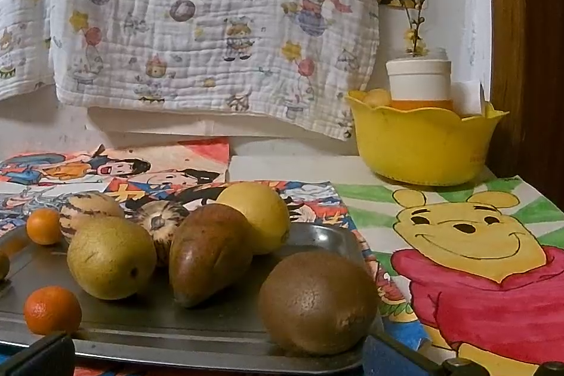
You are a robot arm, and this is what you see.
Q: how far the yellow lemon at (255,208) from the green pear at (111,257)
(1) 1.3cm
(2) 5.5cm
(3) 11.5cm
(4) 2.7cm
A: 3
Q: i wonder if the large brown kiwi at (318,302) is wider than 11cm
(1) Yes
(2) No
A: 2
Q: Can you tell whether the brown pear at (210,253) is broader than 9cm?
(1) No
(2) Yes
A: 1
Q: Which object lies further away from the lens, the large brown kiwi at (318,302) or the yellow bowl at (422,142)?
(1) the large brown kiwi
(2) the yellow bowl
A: 2
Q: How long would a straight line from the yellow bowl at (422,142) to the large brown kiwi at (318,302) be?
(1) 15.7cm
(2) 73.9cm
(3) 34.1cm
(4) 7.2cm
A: 3
